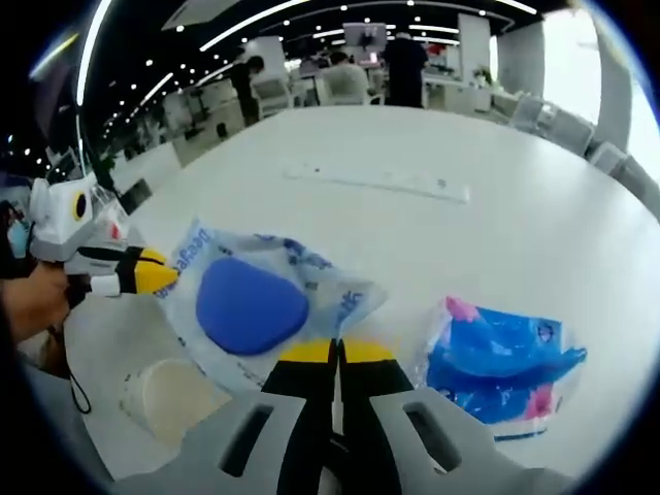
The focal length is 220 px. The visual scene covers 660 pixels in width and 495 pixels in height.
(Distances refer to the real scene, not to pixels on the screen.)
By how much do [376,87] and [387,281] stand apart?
2535 millimetres

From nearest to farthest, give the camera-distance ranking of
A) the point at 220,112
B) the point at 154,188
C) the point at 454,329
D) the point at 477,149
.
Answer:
1. the point at 454,329
2. the point at 477,149
3. the point at 154,188
4. the point at 220,112

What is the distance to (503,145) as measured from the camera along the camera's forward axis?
0.39 m

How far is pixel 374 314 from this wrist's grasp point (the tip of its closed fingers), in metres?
0.04

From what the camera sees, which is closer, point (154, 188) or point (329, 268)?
point (329, 268)

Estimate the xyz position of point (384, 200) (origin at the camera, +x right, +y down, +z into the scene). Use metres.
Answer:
(0.063, -0.054, 0.271)

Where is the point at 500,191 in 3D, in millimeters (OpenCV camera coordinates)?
(255, -80, 259)

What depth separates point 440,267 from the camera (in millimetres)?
188

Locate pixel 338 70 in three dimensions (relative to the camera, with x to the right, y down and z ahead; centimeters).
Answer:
(4.0, -179.7, 175.9)

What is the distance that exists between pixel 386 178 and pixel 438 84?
274.1 centimetres

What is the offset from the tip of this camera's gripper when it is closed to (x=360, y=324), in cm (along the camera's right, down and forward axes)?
(0.9, 0.8, 3.5)

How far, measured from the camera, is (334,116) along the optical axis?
654 millimetres

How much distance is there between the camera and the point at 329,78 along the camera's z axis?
73.54 inches

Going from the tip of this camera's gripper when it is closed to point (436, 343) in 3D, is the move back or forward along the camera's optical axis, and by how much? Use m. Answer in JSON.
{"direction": "back", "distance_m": 0.020}

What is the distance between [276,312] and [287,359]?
65 mm

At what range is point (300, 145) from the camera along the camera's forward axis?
462mm

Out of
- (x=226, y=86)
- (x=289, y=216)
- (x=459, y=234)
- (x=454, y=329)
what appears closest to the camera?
(x=454, y=329)

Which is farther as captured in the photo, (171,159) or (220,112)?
(220,112)

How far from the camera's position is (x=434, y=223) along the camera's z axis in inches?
9.06

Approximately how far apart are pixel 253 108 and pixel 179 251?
3.39 meters

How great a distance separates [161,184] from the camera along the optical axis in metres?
1.45

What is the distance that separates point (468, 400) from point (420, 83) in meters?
2.65

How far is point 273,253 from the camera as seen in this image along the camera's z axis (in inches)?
7.37

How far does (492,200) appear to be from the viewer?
0.25 metres

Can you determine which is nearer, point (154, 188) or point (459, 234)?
point (459, 234)

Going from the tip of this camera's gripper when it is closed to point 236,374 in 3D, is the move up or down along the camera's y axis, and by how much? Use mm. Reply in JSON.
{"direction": "down", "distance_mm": 40}

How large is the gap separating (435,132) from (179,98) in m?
5.25
